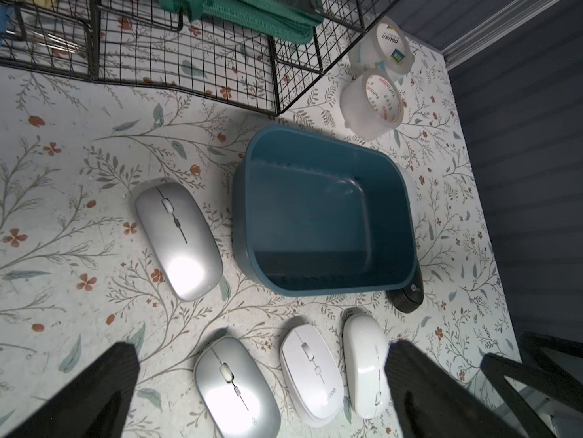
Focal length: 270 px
**my fingertips and the grey mouse at pixel column 231, row 383, less than 9 cm apart? (yes/no)**
No

**my fingertips and the white mouse at pixel column 310, row 368, less than 34 cm apart? (yes/no)**
Yes

**my fingertips and the dark teal storage box at pixel column 323, row 232, less than 36 cm apart? (yes/no)**
Yes

